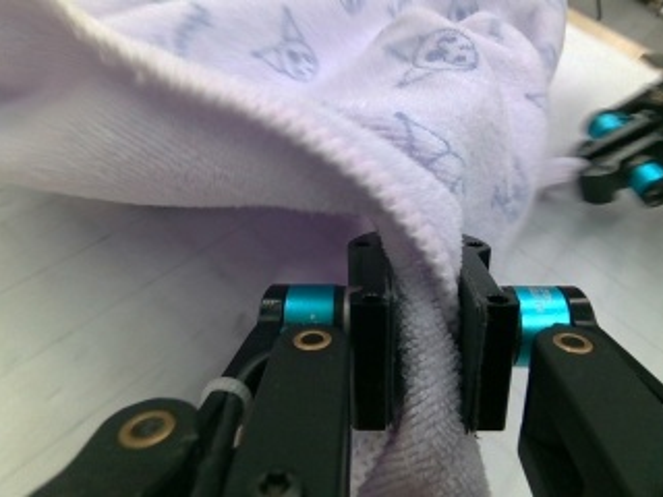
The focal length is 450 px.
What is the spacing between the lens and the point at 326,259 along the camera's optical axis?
6.37 inches

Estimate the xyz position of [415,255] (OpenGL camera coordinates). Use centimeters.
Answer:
(1.6, -0.1, -8.6)

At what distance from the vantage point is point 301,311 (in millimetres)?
81

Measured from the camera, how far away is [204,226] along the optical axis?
162 millimetres

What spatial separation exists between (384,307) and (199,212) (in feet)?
0.360

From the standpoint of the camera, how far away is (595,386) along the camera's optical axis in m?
0.057

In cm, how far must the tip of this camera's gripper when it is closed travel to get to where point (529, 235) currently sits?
10.2

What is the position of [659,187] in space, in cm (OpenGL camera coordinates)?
(13.1, 2.5, -16.8)

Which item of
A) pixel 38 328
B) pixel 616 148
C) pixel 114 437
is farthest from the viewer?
pixel 616 148

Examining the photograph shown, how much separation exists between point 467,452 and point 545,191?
0.162 m

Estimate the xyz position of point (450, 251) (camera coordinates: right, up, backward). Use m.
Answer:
(0.024, -0.001, -0.087)

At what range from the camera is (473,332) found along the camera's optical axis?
7.6 cm

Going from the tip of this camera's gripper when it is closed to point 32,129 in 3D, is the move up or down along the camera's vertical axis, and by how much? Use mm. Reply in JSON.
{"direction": "up", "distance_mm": 32}

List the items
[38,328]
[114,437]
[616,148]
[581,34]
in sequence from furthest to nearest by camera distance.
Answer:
[581,34]
[616,148]
[38,328]
[114,437]

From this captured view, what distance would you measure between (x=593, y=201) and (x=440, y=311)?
146 mm

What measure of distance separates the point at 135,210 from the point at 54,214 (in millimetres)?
24

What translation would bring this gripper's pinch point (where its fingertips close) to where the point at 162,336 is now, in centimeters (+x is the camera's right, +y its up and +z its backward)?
(-6.9, -1.9, -2.4)

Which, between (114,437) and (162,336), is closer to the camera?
(114,437)

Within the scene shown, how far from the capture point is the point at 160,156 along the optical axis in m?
0.096

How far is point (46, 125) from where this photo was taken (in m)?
0.099

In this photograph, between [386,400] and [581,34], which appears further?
[581,34]

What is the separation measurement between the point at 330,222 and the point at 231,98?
9.0 centimetres

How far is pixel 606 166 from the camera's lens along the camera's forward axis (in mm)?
181

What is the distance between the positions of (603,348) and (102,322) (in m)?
0.128

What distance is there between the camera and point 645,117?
0.180m

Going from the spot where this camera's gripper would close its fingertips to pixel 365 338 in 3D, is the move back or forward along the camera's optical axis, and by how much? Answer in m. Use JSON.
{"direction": "back", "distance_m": 0.035}

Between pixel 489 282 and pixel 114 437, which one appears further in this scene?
pixel 489 282
